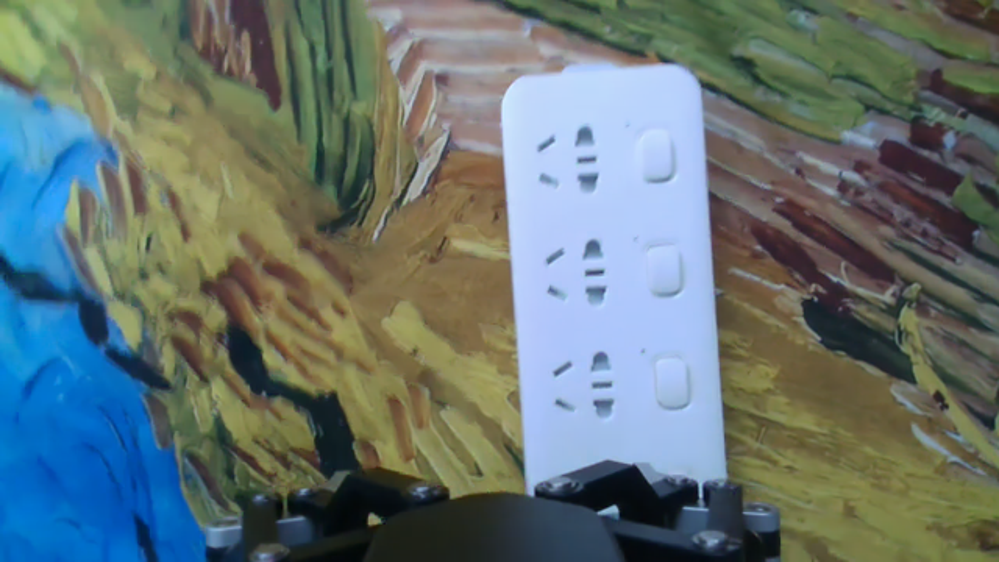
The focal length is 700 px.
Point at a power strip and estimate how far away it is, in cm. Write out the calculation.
Pixel: (615, 267)
Edge pixels: (512, 284), (713, 270)
Apparent size = sqrt((713 - 512)**2 + (284 - 270)**2) = 201 px
Physical size ~ 7.3 cm
Distance = focal length * physical size / apparent size = 700 * 7.3 / 201 = 25.4 cm
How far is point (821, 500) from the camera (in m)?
0.29
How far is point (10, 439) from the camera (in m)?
0.28
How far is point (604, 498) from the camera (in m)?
0.15
